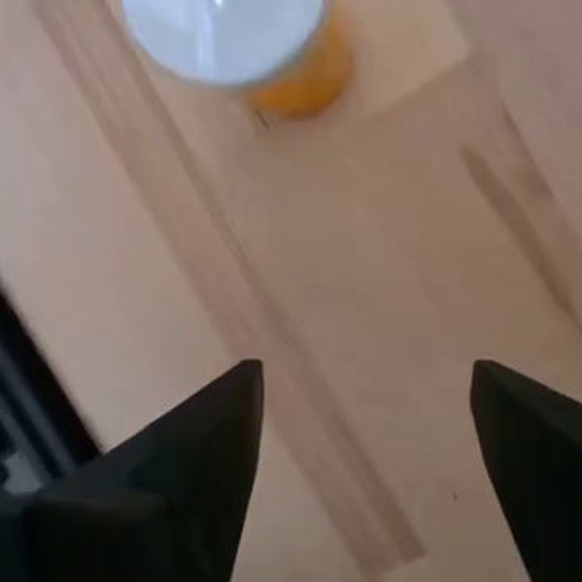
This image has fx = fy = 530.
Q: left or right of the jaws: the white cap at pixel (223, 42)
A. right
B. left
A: B. left
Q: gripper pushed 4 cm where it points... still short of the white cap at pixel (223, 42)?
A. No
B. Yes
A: A. No
